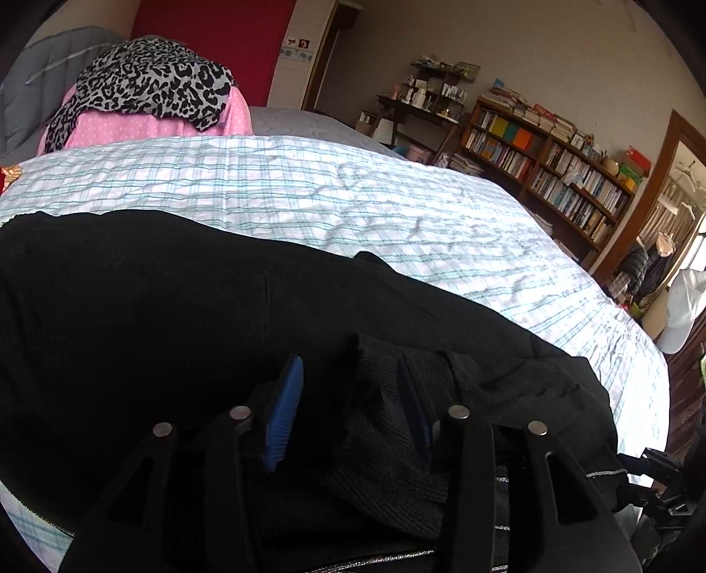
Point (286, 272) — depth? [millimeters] 187
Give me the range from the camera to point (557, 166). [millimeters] 1492
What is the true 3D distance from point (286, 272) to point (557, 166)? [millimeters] 2328
